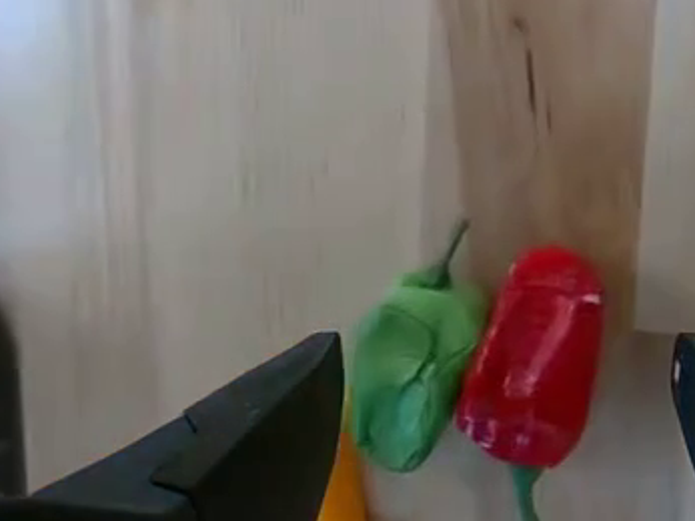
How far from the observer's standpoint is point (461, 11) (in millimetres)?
130

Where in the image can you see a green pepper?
(407, 365)

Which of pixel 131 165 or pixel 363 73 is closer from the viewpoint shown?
pixel 363 73

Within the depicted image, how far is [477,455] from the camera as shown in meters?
0.141

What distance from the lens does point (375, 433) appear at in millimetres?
124

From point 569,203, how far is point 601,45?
0.032m

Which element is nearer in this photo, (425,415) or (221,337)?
(425,415)

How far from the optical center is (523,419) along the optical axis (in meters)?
0.111

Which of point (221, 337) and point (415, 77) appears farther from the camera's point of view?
point (221, 337)

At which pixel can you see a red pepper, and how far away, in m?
(537, 355), 0.111 m

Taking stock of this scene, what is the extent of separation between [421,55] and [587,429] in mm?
86

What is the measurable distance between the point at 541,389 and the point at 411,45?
0.075 meters

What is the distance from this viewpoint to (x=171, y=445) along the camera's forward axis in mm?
71

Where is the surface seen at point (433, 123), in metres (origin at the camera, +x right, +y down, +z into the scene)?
(0.018, -0.029, 0.135)

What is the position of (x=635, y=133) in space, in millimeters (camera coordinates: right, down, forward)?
(57, -25, 120)

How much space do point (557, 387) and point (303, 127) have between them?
78mm

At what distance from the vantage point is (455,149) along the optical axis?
0.439 ft

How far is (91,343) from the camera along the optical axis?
174mm

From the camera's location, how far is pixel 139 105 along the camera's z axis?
0.526 feet
